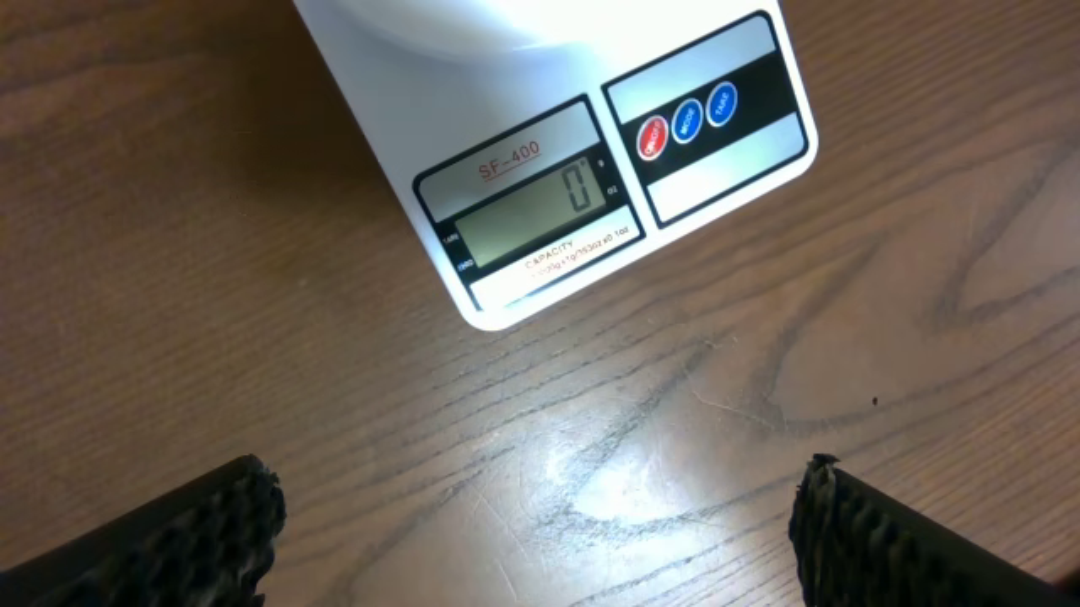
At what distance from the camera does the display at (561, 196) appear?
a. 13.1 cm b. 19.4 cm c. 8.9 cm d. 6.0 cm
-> b
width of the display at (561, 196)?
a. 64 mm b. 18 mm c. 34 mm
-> b
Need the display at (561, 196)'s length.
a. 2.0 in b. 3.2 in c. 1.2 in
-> a
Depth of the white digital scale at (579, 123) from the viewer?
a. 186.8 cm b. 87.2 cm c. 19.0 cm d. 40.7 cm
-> c
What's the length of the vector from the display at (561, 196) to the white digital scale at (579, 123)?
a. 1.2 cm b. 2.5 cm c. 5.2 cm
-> b
